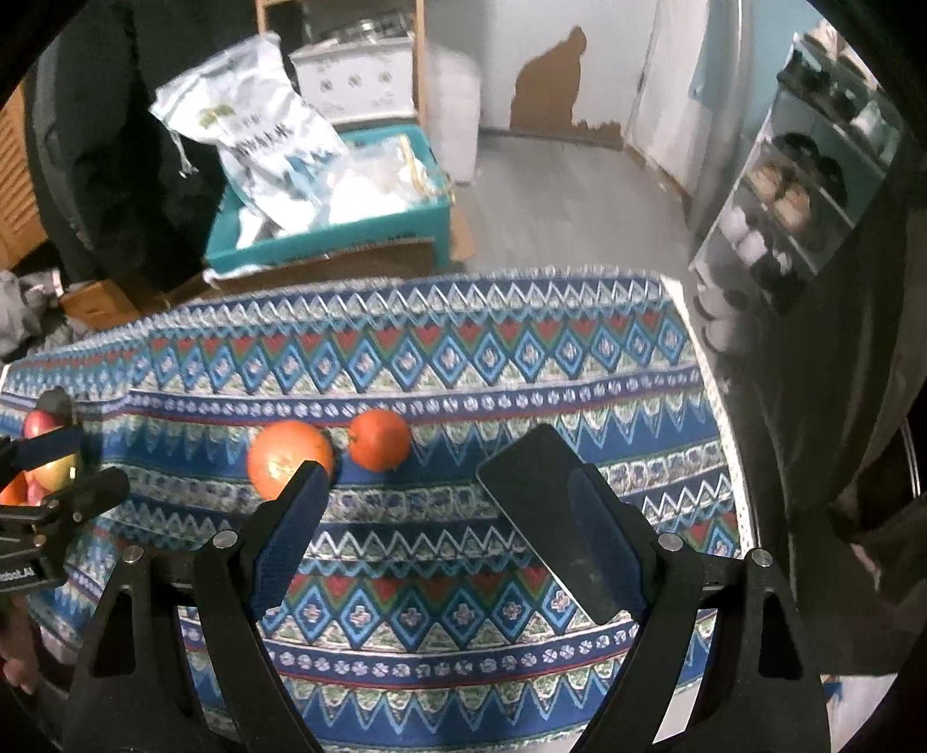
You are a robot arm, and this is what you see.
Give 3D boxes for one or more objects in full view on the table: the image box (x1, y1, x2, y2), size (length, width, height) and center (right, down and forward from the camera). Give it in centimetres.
- orange fruit: [348, 409, 412, 472]; [4.4, 3.9, 3.6]; [-6.0, 5.0, 25.5] cm

